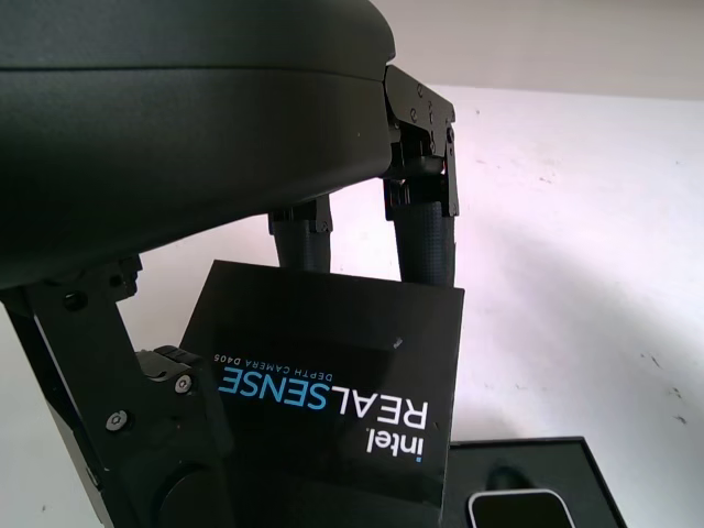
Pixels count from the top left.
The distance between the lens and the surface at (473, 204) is 12.1 inches.
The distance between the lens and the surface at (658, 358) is 9.6 inches.
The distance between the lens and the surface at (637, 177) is 13.7 inches.
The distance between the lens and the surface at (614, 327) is 10.0 inches.
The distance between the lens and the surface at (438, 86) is 16.0 inches.
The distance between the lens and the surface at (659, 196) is 13.2 inches.
